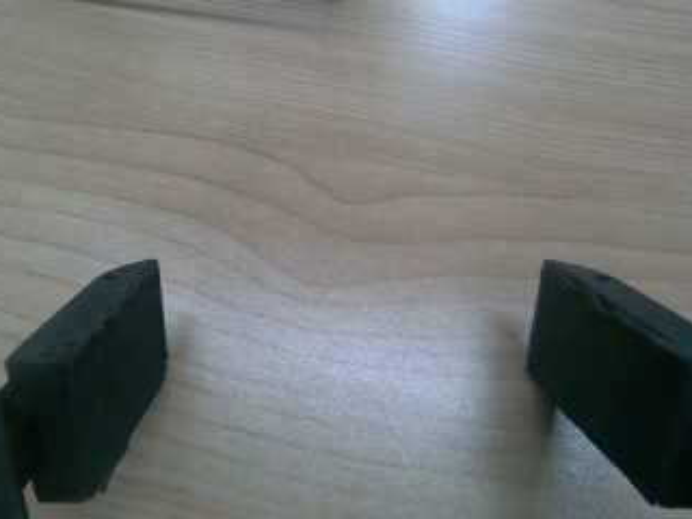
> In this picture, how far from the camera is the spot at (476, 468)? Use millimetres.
I'd say 96 millimetres.
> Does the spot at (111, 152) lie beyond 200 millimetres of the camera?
no
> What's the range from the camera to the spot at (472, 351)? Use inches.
Its depth is about 4.2 inches.
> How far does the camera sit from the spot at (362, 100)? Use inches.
It's 5.6 inches away.
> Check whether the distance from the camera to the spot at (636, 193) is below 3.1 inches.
no
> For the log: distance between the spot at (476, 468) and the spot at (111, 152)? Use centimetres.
They're about 12.0 centimetres apart.
